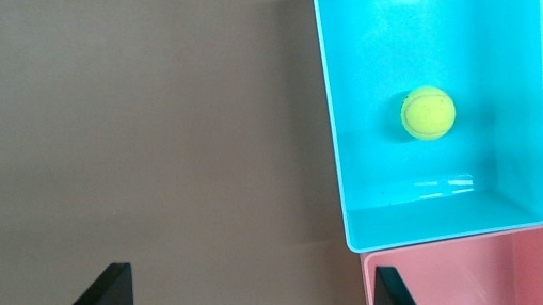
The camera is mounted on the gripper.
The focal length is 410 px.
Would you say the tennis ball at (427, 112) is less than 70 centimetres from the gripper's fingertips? Yes
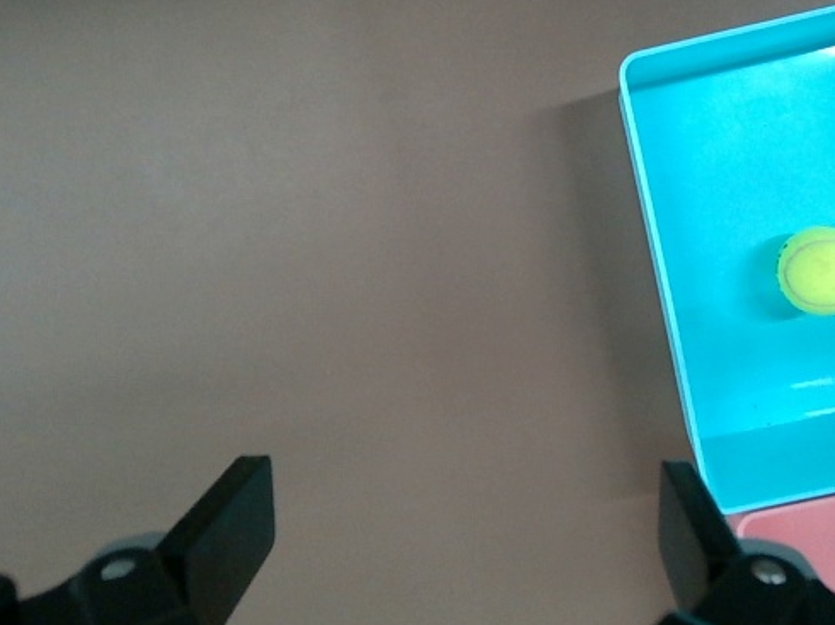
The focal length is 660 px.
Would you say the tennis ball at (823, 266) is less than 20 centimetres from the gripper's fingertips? No
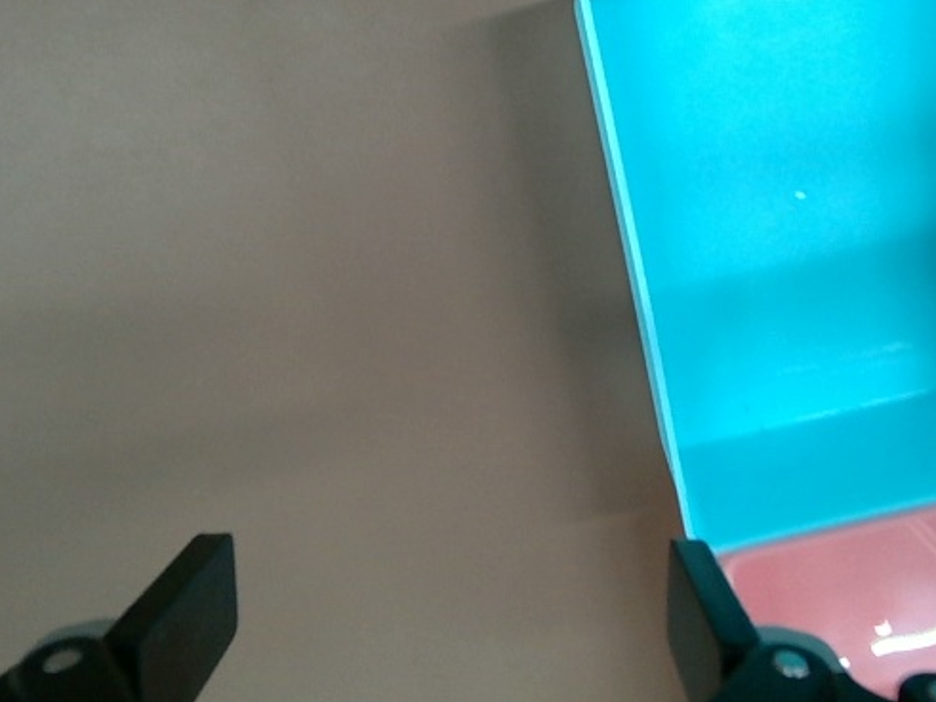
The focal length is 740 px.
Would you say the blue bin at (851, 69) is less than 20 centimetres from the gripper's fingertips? No
